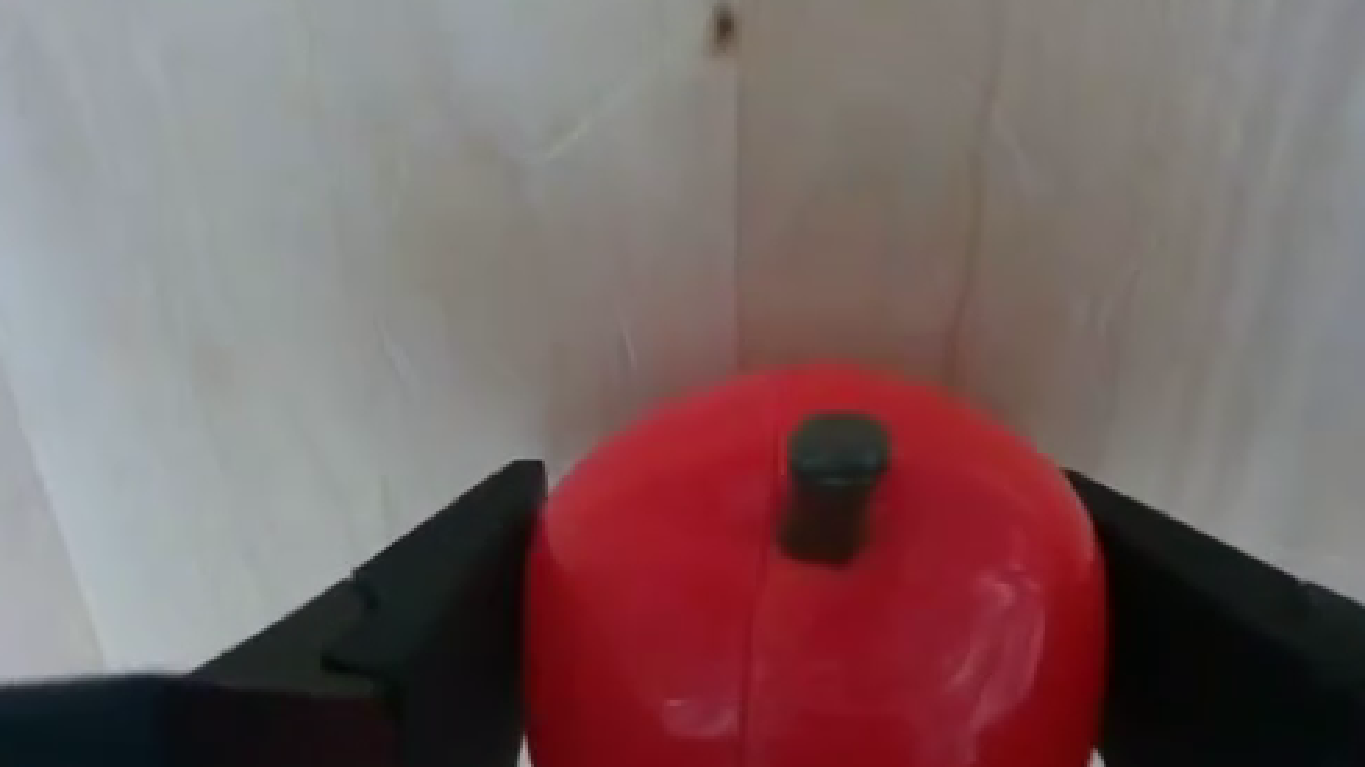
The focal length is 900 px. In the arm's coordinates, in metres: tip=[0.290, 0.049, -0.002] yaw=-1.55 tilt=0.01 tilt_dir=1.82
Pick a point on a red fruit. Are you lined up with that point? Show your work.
Red fruit: at (815, 609)
Where the gripper would land: (816, 518)
Offset right in the image ≈ -0.003 m
Offset up in the image ≈ 0.011 m (measured parallel to the ground, though from here the point appears below the landing spot)
Image right, in the arm's axes = (cos(yaw), sin(yaw)) = (cos(-1.55), sin(-1.55)) = (0.021, -1.000)
Image up, in the arm's axes = (-sin(yaw), cos(yaw)) = (1.000, 0.021)
Move = offset right × image right + offset up × image up = -0.003 × (0.021, -1.000) + 0.011 × (1.000, 0.021) = (0.011, 0.003) m
Target = tip + move = (0.290, 0.049) + (0.011, 0.003) = (0.301, 0.052) m
Length of the move = √(0.011² + 0.003²) = 0.011 m
Lined up (within 0.02 m)? 0.011 < 0.02, so yes
